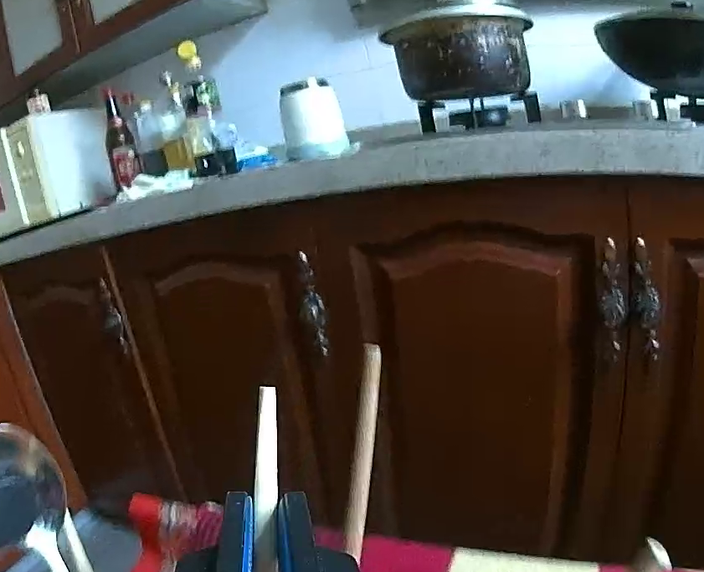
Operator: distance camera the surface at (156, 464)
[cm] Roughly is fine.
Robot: Roughly 96 cm from the viewpoint.
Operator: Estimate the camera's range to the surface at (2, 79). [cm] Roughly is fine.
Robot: The depth is 115 cm.
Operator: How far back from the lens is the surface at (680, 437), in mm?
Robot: The surface at (680, 437) sits about 566 mm away.
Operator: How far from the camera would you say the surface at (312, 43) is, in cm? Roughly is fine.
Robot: Looks like 115 cm.
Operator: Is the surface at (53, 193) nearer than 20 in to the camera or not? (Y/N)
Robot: N.
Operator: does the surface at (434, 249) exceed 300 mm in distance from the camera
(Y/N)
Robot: Y.
